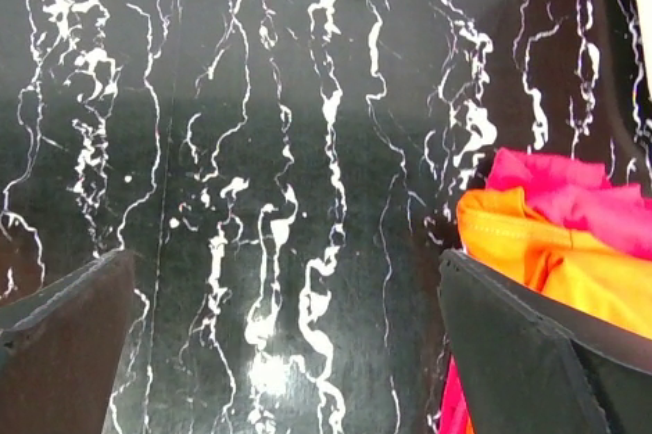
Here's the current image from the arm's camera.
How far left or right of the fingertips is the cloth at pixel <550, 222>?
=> 17.5 cm to the right.
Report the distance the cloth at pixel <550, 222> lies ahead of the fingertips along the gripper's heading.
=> 13.5 cm.
